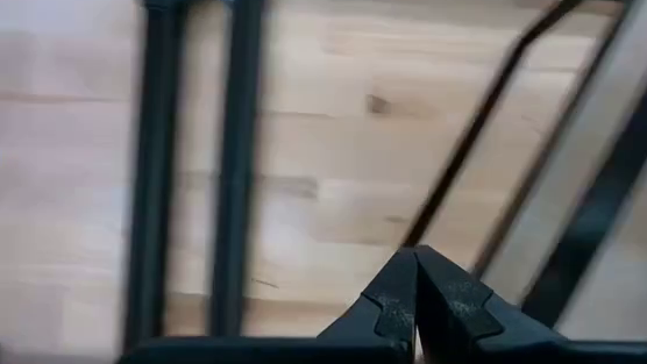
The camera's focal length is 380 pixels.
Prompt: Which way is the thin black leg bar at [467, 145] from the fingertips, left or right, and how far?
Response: 5.5 centimeters right to line up with the thin black leg bar at [467, 145].

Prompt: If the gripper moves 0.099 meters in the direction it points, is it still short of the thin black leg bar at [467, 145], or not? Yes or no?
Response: yes

